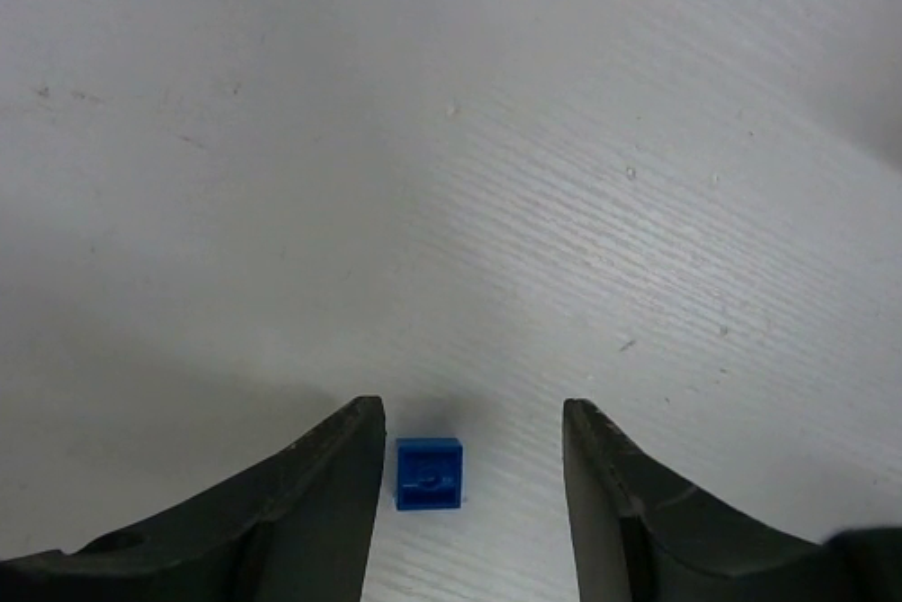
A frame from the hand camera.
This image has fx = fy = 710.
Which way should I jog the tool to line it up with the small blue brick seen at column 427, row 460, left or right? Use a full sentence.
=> In this image, the small blue brick seen at column 427, row 460 sits on the gripper's left.
